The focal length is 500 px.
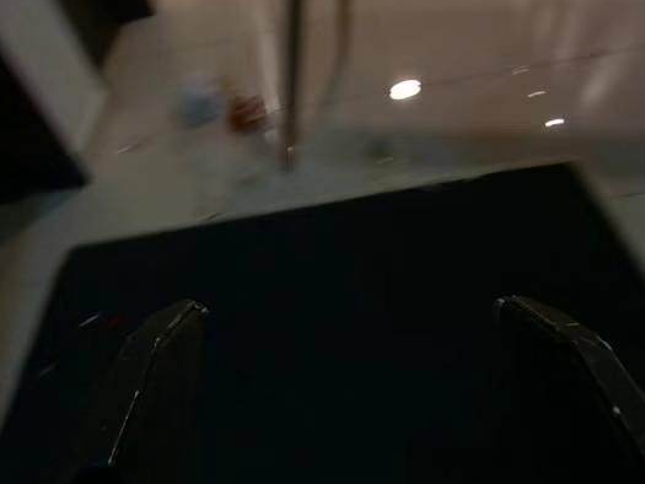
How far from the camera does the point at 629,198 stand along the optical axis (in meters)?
1.081

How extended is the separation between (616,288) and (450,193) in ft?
1.283

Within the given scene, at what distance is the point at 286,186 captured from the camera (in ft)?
4.133

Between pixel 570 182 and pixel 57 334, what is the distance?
3.850 ft

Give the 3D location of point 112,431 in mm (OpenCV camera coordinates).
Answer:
(-30, 27, 71)

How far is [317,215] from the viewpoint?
1176 mm

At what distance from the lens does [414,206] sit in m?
1.150

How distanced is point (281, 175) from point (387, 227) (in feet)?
1.094

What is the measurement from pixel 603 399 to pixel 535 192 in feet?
3.763

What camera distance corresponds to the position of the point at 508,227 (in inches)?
42.18

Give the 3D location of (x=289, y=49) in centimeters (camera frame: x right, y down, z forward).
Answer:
(-7.0, -40.9, 107.8)

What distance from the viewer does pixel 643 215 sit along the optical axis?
104.6 centimetres

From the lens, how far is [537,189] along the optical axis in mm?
1133

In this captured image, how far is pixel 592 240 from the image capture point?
3.356 ft

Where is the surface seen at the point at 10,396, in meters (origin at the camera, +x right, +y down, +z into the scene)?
(-0.620, 0.307, 0.987)

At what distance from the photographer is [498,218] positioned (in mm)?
1093
